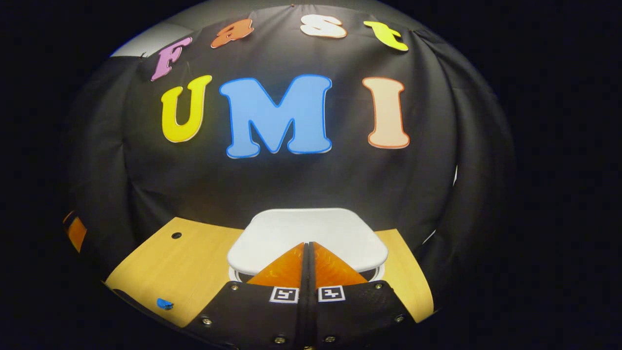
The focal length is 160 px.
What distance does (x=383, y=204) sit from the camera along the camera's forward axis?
0.55 m

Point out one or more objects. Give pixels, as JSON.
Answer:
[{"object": "bin lid", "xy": [307, 233]}]

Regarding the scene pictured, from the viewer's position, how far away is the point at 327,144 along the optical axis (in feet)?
1.54

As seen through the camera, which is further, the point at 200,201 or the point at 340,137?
the point at 200,201

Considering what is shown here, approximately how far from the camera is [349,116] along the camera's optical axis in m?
0.45

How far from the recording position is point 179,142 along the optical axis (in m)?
0.44

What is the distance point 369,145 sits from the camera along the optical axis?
0.48m

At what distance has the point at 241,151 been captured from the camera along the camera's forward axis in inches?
18.38

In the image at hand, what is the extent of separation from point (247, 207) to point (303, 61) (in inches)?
24.37

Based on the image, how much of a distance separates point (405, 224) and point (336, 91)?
66.7 cm

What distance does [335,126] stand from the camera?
0.46 metres

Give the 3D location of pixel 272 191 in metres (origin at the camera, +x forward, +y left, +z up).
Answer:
(0.521, 0.129, -0.064)

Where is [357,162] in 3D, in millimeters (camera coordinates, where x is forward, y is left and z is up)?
(496, -153, 46)

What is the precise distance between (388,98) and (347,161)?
0.29 meters

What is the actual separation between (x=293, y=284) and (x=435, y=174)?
27.12 inches

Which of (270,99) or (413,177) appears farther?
(413,177)

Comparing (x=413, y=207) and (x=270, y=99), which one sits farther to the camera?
(x=413, y=207)

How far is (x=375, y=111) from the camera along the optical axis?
439 mm
